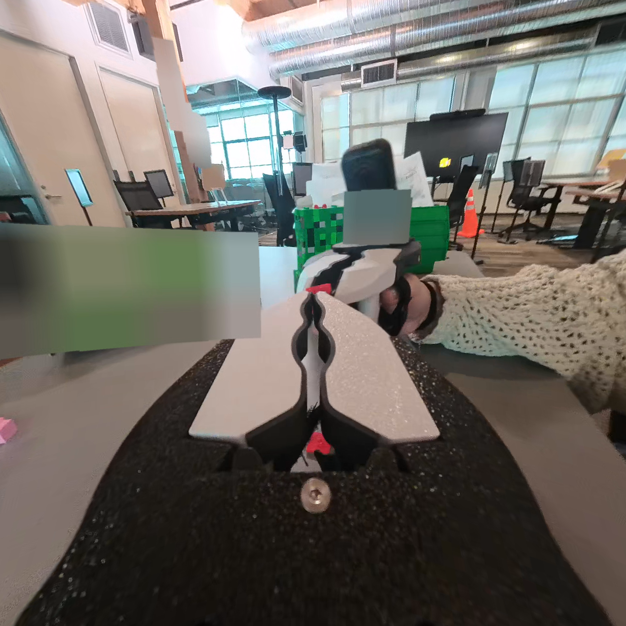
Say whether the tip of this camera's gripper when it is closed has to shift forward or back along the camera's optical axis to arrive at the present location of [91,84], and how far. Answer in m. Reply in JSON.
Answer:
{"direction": "forward", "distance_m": 3.187}

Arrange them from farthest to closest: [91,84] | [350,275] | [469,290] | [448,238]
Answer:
[91,84]
[448,238]
[469,290]
[350,275]

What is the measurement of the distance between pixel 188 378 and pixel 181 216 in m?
2.754

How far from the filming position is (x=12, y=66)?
271.2cm

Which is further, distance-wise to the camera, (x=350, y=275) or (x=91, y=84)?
(x=91, y=84)

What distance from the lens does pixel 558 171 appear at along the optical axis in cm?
492.2

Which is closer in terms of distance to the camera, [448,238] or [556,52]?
[448,238]

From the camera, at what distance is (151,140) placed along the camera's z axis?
164.81 inches

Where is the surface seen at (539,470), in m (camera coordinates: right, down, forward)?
(0.147, 0.103, 0.171)

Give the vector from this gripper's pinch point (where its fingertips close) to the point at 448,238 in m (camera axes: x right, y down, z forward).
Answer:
(0.254, -0.130, 0.350)

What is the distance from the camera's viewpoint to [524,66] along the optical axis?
458.0cm

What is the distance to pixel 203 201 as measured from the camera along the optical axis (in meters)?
3.500

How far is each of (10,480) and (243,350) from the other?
228 mm

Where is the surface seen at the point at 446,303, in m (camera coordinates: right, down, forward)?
(0.143, -0.011, 0.281)

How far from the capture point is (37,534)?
15.0 centimetres

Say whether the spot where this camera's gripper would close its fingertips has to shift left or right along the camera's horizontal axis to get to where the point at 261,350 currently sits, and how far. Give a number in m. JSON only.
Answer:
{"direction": "left", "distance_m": 0.018}

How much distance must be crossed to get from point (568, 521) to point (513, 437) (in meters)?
0.054

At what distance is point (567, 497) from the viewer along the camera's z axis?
157 mm

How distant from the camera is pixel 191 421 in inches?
2.63

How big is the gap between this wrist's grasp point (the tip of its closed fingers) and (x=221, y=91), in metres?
6.116

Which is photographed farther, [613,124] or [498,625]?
[613,124]

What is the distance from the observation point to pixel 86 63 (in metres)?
3.267

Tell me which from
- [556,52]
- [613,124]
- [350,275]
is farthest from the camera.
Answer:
[613,124]

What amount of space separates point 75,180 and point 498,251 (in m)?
4.659

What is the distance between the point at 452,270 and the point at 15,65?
472.7 cm

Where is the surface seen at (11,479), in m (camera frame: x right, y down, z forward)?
(-0.208, 0.115, 0.181)

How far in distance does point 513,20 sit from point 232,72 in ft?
12.710
